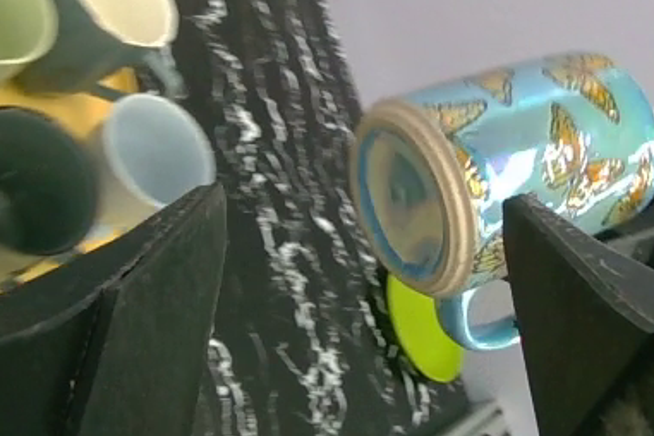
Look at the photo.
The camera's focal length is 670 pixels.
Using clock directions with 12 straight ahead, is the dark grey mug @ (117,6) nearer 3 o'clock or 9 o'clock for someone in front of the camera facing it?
3 o'clock
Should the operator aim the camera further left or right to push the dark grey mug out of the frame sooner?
right
